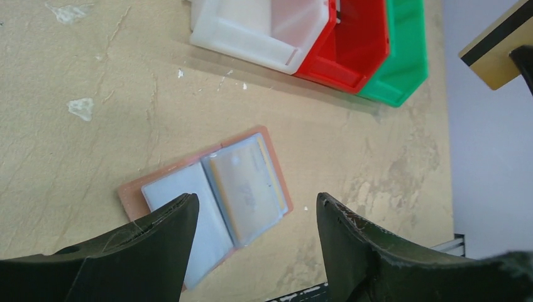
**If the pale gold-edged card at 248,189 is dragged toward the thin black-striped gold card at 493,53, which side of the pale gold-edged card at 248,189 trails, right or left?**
left

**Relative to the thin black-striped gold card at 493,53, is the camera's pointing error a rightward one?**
no

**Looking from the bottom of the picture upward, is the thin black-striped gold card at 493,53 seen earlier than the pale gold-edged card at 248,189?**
no

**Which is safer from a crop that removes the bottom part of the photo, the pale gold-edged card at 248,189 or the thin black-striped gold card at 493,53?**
the thin black-striped gold card

